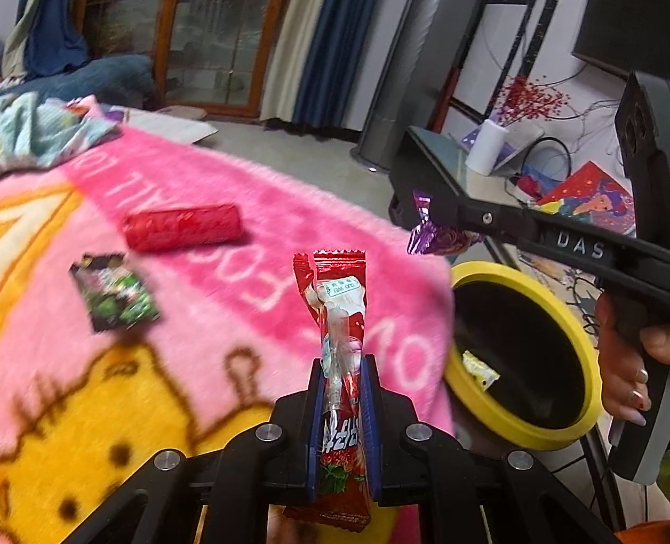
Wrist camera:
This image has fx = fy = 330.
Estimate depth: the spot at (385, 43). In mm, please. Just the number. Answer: 1727
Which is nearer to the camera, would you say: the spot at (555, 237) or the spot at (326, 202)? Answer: spot at (555, 237)
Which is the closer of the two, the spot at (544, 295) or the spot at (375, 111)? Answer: spot at (544, 295)
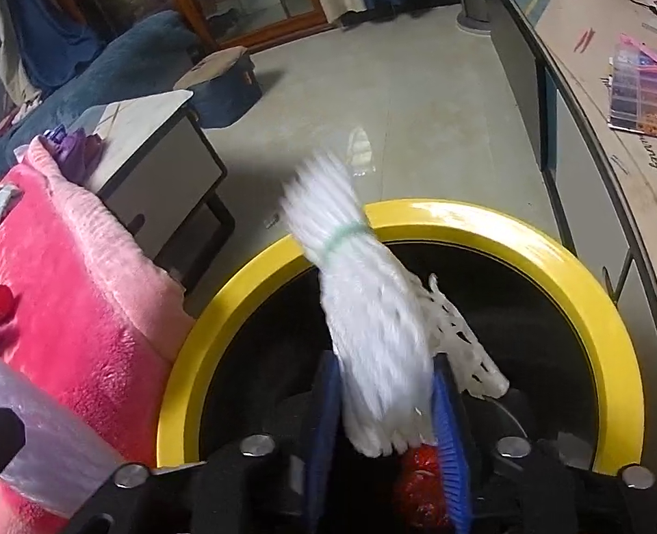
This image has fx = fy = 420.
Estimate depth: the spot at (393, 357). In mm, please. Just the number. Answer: 117
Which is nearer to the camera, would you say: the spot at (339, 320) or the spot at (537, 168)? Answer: spot at (339, 320)
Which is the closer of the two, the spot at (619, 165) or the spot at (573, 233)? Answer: spot at (619, 165)
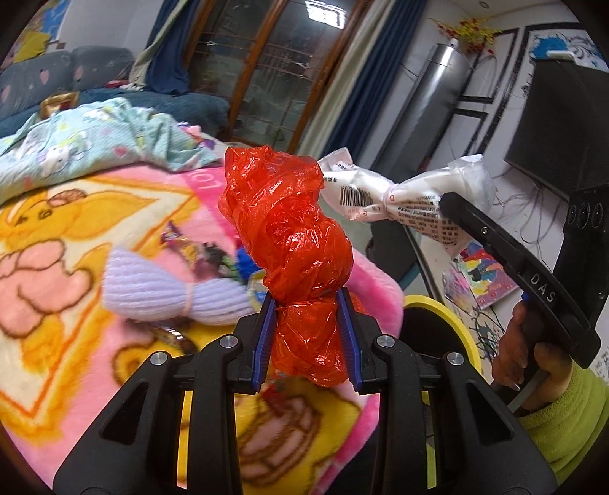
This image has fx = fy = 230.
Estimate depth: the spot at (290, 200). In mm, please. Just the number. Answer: 105
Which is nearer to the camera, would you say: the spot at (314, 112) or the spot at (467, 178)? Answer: spot at (467, 178)
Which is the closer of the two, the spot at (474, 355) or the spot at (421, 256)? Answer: spot at (474, 355)
